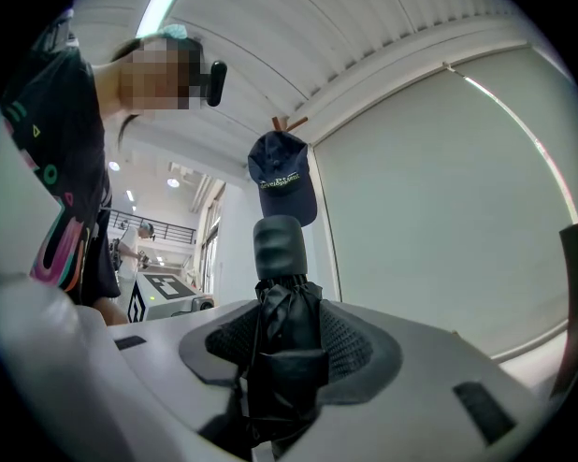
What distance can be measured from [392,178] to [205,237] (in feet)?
16.185

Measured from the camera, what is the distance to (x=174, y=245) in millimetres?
4334

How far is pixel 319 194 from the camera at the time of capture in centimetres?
127.4

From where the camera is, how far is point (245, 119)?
55.60 inches

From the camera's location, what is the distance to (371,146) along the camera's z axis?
975mm

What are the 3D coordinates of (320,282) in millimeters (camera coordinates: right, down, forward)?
(208, 345, 898)

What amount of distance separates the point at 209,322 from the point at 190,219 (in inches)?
240.16

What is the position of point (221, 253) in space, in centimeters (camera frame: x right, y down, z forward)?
(-118.4, 40.1, 232.0)

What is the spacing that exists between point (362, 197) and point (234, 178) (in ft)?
5.836

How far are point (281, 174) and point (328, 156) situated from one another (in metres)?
1.244

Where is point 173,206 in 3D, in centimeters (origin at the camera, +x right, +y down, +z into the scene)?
(-430.8, -92.5, 439.0)

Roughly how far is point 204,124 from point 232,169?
73.5cm

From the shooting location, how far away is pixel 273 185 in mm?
276

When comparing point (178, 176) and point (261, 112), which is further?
point (178, 176)

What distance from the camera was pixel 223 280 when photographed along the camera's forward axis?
2064mm

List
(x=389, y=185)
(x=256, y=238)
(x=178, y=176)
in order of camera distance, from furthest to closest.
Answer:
(x=178, y=176), (x=389, y=185), (x=256, y=238)

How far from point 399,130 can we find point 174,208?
6292 millimetres

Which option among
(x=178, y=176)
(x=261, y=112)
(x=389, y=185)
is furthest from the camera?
(x=178, y=176)

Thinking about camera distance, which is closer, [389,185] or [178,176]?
[389,185]

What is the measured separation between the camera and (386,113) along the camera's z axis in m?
0.876

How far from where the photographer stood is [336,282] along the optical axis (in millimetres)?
1014

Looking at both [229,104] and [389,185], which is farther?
[229,104]

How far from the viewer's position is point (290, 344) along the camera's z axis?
3.32 inches
